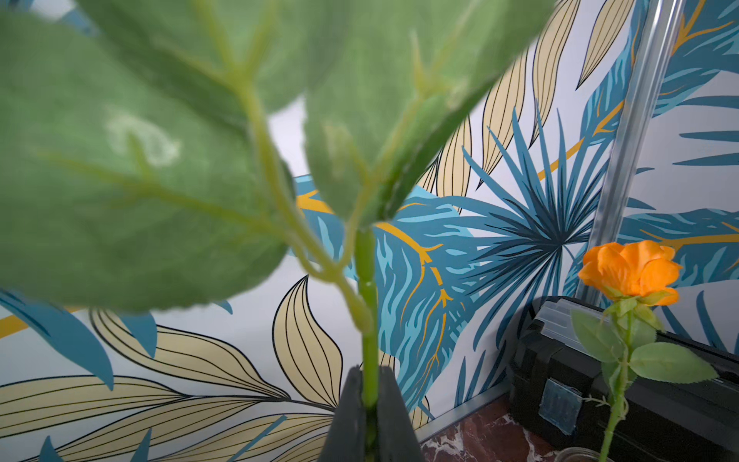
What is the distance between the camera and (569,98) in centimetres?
43.4

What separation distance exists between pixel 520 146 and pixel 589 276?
0.720ft

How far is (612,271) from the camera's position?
0.270 meters

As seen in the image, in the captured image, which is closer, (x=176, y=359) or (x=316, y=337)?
(x=176, y=359)

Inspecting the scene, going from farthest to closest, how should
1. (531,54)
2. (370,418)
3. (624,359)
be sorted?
1. (531,54)
2. (624,359)
3. (370,418)

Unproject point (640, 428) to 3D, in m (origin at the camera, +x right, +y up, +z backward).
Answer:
(0.361, -0.247, -0.343)

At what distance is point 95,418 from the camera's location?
0.893ft

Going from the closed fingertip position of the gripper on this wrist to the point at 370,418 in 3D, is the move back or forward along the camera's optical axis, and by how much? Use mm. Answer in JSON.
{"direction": "back", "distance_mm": 24}

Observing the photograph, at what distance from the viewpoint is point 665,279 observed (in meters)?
0.252

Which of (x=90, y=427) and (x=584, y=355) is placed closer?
(x=90, y=427)

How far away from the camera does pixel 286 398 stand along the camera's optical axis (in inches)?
14.39

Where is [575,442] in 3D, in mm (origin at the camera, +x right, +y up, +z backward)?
(326, -314, -408)

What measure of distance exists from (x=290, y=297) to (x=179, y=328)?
119 mm

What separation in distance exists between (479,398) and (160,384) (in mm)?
557

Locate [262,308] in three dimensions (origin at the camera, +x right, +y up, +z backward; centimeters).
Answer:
(-13.1, -9.0, -31.7)

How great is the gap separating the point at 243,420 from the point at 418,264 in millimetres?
314

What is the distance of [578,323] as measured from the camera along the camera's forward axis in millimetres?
284

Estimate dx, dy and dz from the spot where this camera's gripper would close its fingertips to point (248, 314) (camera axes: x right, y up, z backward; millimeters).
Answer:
(-145, -45, -216)

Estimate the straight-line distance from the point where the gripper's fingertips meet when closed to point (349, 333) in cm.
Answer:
30.3

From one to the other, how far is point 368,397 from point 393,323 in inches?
13.89

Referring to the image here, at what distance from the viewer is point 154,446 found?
306 millimetres

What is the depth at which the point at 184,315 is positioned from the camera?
0.282m

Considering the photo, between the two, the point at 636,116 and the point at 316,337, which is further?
the point at 636,116

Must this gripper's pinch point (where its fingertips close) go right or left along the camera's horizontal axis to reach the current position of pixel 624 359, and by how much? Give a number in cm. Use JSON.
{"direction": "right", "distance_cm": 24.0}

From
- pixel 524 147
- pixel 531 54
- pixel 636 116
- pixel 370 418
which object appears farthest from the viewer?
pixel 636 116

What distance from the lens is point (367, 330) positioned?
0.083m

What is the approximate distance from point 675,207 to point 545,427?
43.8 centimetres
